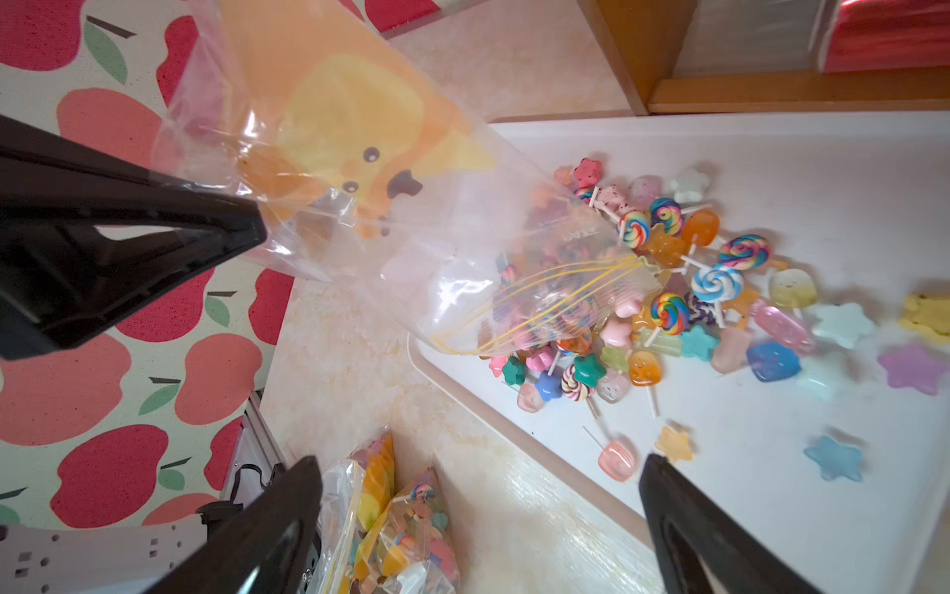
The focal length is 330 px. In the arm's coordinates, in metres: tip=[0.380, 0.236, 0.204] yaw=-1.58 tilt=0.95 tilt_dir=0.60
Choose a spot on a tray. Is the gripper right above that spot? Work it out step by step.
Tray: pixel (822, 179)
Going straight down, the gripper lands at: (642, 423)
Offset right in the image ≈ 0.115 m
Offset up in the image ≈ 0.134 m
Image right, in the arm's axes = (cos(yaw), sin(yaw)) = (cos(-1.58), sin(-1.58)) = (-0.009, -1.000)
Image up, in the arm's axes = (-sin(yaw), cos(yaw)) = (1.000, -0.009)
Move = offset right × image right + offset up × image up = 0.115 × (-0.009, -1.000) + 0.134 × (1.000, -0.009) = (0.133, -0.116) m
New position = tip + move = (0.380, 0.236) + (0.133, -0.116) = (0.513, 0.120) m
Length of the move = √(0.133² + (-0.116)²) = 0.176 m
Lined up (within 0.02 m)? 0.176 ≥ 0.02, so no
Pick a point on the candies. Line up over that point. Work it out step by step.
Candies: pixel (670, 315)
Going straight down, the gripper lands at: (642, 423)
Offset right in the image ≈ 0.029 m
Offset up in the image ≈ 0.066 m
Image right, in the arm's axes = (cos(yaw), sin(yaw)) = (cos(-1.58), sin(-1.58)) = (-0.009, -1.000)
Image up, in the arm's axes = (-sin(yaw), cos(yaw)) = (1.000, -0.009)
Move = offset right × image right + offset up × image up = 0.029 × (-0.009, -1.000) + 0.066 × (1.000, -0.009) = (0.066, -0.030) m
New position = tip + move = (0.380, 0.236) + (0.066, -0.030) = (0.446, 0.206) m
Length of the move = √(0.066² + (-0.030)²) = 0.072 m
Already lined up (within 0.02 m)? 0.072 ≥ 0.02, so no
